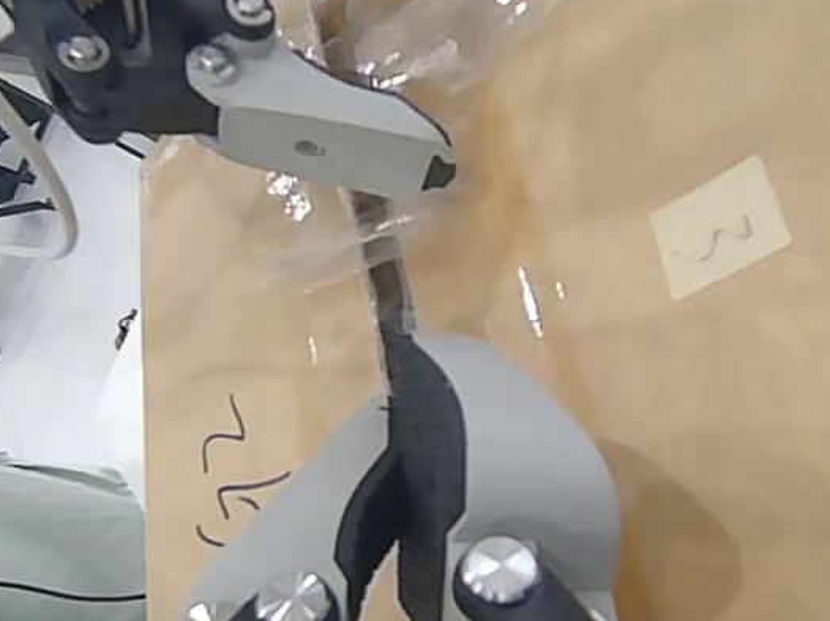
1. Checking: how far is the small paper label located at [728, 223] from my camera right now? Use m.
Roughly 0.122 meters from the viewpoint.
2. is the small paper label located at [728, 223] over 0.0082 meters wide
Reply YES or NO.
YES
